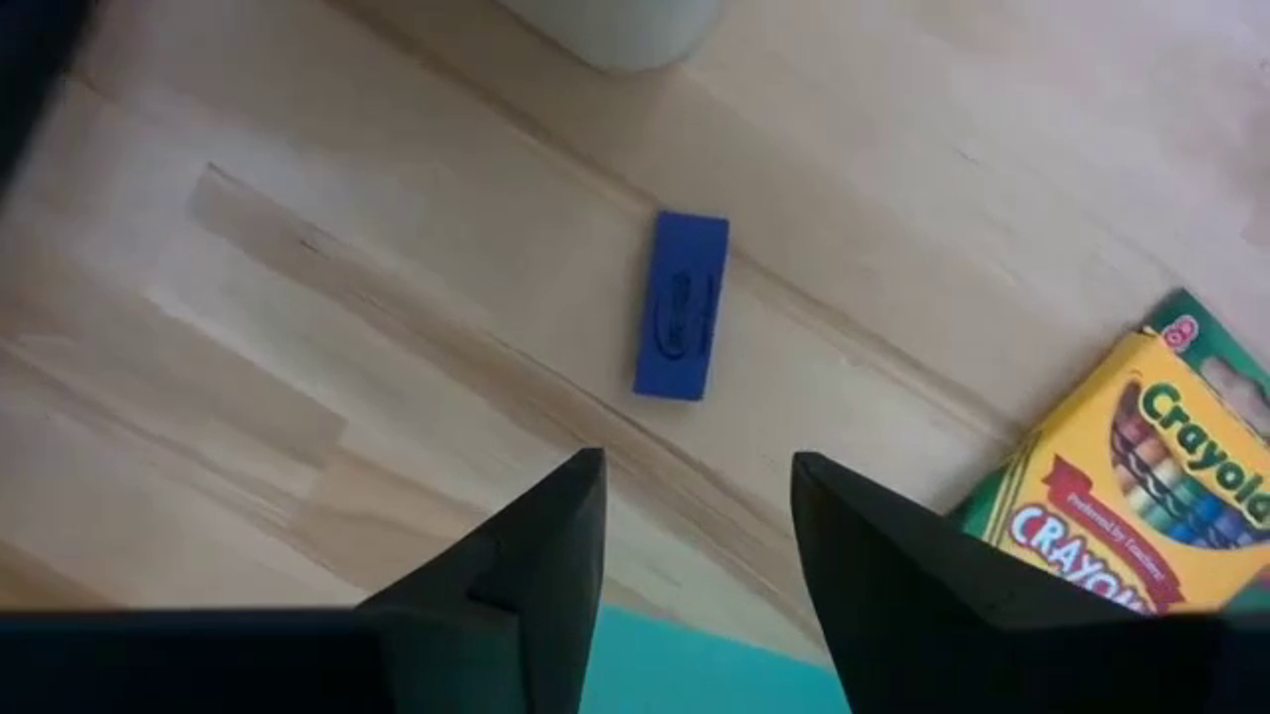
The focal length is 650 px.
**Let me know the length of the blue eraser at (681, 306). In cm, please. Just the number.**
5

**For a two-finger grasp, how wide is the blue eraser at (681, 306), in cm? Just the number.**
2

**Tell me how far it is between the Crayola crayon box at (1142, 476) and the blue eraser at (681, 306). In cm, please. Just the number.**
13

